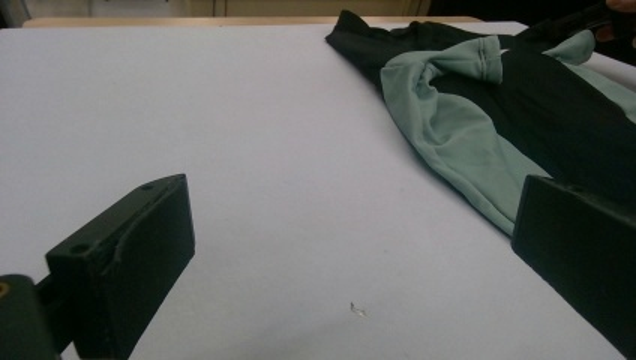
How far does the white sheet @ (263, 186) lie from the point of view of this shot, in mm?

Roughly 190 mm.

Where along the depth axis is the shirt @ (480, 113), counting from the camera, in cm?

Estimated at 23.7 cm.

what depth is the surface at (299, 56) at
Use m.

About 0.349 m.

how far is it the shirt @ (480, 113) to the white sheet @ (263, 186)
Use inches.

I get 6.5 in.

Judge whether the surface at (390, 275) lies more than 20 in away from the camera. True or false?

False

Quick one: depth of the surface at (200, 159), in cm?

It's about 20.0 cm away.

